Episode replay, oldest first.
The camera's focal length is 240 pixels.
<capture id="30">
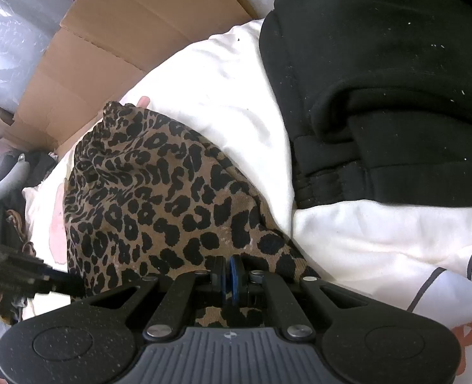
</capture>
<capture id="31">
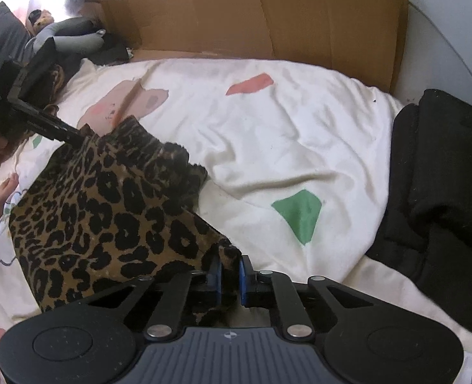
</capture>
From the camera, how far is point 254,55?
0.384 m.
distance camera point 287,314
0.062 m.
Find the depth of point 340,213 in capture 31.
0.178 m.
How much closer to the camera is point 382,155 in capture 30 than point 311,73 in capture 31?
0.194 m.
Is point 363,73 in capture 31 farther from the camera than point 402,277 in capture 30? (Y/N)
Y.
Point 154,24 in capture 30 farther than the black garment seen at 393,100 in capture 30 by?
0.177 m.
